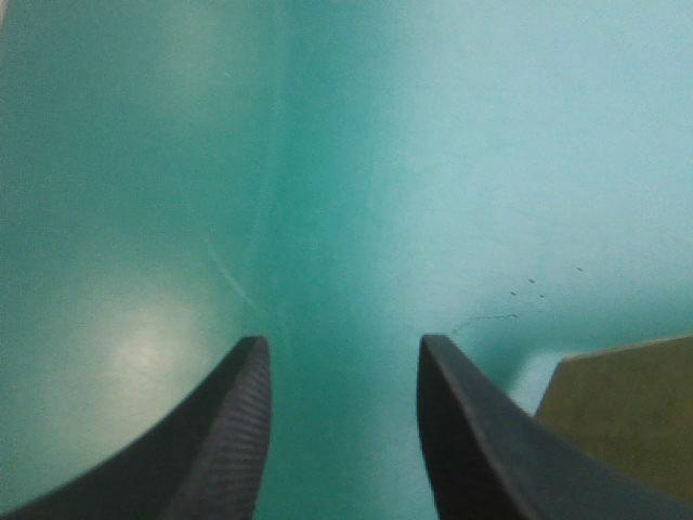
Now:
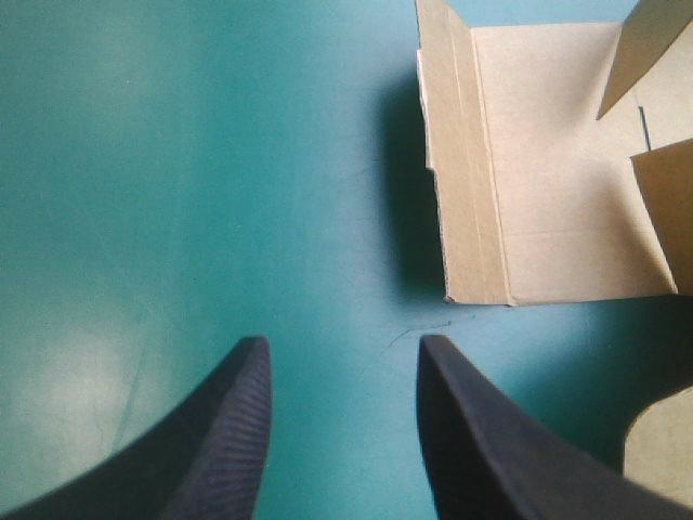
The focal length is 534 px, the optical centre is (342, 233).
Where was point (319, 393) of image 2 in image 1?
[385, 375]
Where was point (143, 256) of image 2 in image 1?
[224, 236]
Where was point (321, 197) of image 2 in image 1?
[392, 186]
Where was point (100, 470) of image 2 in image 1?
on the gripper
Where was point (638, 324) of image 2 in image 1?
out of view
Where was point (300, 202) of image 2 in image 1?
[372, 190]
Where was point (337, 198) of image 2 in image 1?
[408, 188]
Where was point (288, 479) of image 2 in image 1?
[353, 453]
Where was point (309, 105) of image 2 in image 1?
[384, 95]
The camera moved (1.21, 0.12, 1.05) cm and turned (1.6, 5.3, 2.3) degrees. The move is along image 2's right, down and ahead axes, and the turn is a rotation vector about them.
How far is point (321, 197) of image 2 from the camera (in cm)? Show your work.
In image 1: (392, 186)
Lens distortion: small
With the camera's turn undone = (392, 186) rotated by (-1.6, -5.3, -2.3) degrees = (341, 200)
Parallax in x = 341 - 321 = 20 px
Pixels from centre = 341 - 342 = -1 px
Depth = (focal length * move right - pixels from centre * move ahead) / parallax = (534 * 1.21 - (-1) * 1.05) / 20 = (646.14 - (-1.05)) / 20 = 647.19 / 20 = 32.4 cm
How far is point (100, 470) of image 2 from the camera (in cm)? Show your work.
In image 1: it moves with the camera, so can't triangulate
Estimated depth: about 6.9 cm
